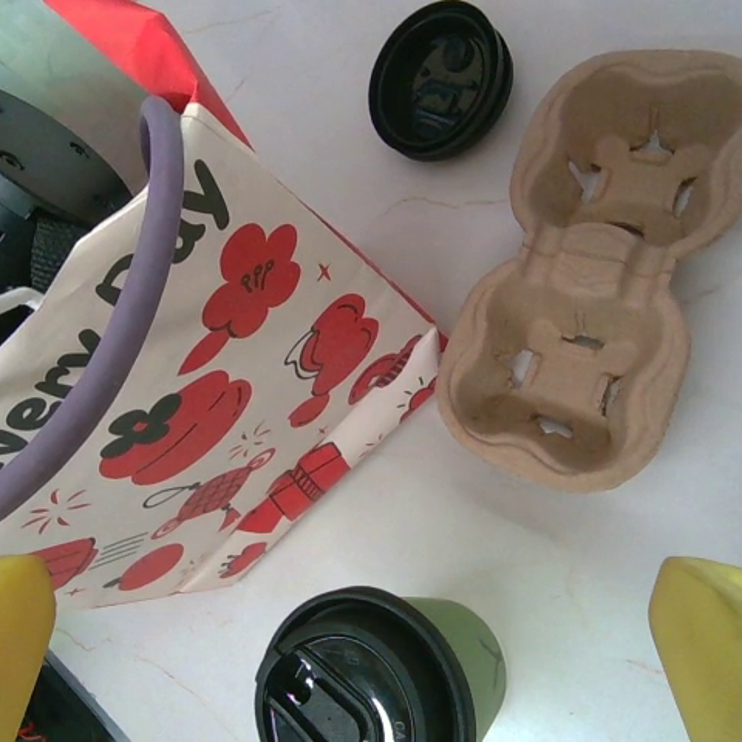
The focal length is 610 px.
If the black lid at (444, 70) were nudged slightly rightward in the image, would it get farther sideways from the brown cup carrier?
(A) no (B) yes
A
Suppose the wrist-camera picture is spun 180 degrees. Of the black lid or the brown cup carrier, which ends up closer to the image's bottom?
(A) the black lid (B) the brown cup carrier
A
Of the black lid or the brown cup carrier, which would a left-moving sweep hit last?
(A) the brown cup carrier (B) the black lid
B
Treating the image as a 2D array with row 0 at the bottom, is the black lid in a higher-numbered row than the brown cup carrier?
(A) yes (B) no
A
